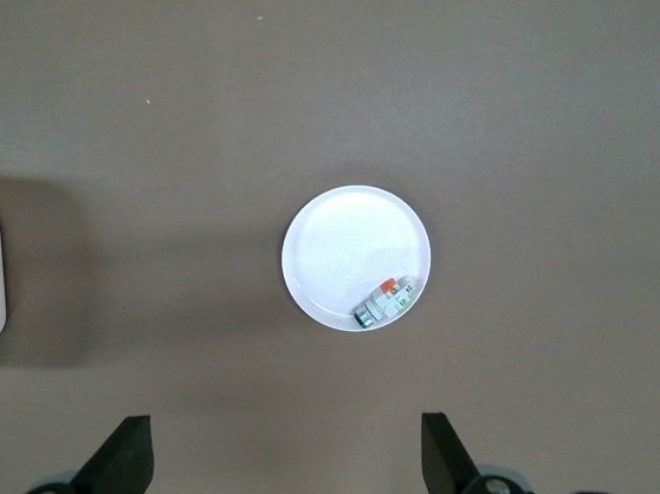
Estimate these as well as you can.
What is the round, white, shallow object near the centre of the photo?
It is a white plate.
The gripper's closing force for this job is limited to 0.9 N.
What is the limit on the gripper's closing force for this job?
0.9 N.
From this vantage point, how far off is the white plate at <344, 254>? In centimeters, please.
58.0 cm
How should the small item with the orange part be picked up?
Grip it gently across its narrow sides.
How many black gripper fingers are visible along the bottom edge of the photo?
Two gripper fingers.
